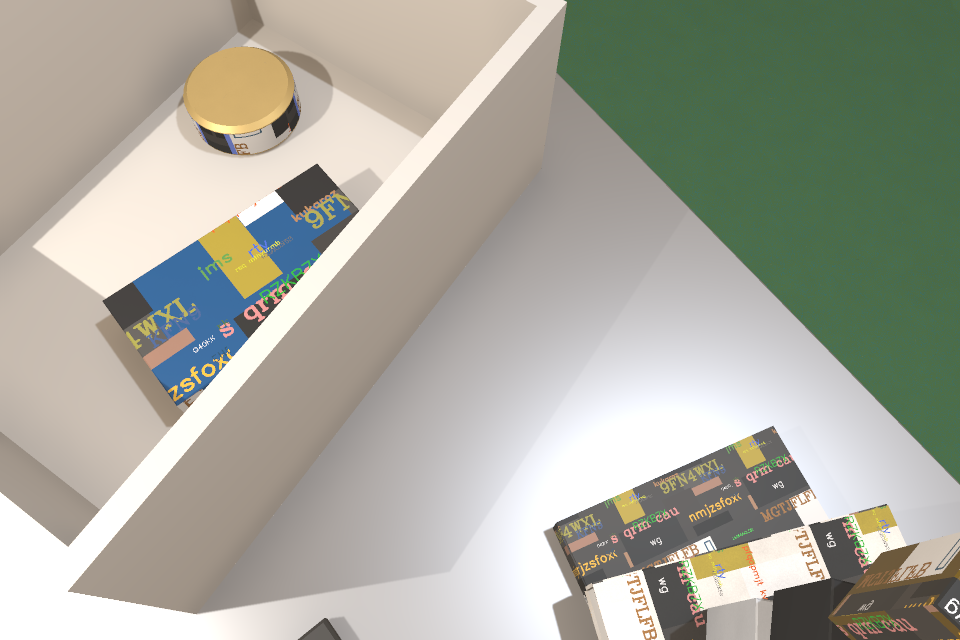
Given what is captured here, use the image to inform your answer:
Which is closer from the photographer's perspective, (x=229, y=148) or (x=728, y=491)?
(x=728, y=491)

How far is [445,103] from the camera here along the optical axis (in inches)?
23.52

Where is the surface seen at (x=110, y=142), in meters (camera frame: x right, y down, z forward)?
(-0.289, -0.139, 0.605)

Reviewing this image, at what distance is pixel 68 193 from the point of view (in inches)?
23.41

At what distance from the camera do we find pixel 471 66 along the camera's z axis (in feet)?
1.78

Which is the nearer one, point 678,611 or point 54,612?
point 678,611

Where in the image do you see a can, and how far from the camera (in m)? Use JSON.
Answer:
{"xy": [242, 100], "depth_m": 0.590}

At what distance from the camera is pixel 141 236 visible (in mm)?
581

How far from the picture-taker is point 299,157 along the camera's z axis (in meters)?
0.61

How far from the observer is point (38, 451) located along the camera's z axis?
0.51 metres

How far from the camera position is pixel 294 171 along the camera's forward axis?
0.61 metres

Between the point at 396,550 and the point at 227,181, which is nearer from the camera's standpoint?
the point at 396,550

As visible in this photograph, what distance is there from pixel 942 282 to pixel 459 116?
4.588 ft

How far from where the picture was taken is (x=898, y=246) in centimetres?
152.3

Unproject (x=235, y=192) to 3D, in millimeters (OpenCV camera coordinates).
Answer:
(-189, -98, 598)

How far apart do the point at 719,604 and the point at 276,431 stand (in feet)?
0.87

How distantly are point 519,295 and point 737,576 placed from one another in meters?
0.24

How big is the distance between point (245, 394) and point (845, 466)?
0.40m
